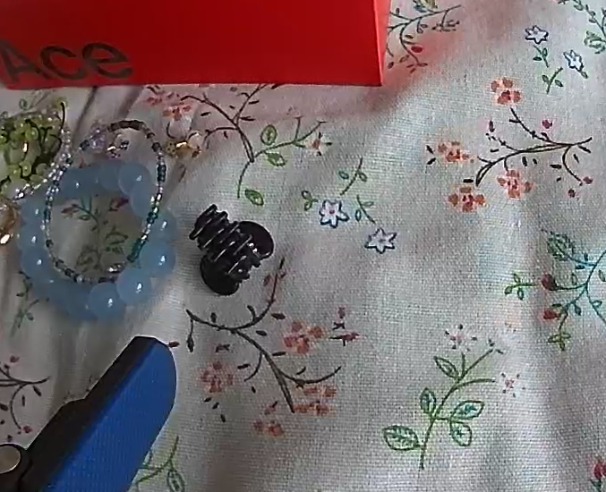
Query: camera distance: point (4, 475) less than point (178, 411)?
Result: yes
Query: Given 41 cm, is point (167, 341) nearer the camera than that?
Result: yes
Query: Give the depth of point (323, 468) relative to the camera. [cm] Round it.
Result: approximately 14 cm
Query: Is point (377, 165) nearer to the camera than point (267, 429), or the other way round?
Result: point (267, 429)
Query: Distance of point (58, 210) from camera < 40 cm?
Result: yes
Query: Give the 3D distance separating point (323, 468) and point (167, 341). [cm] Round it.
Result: approximately 6 cm
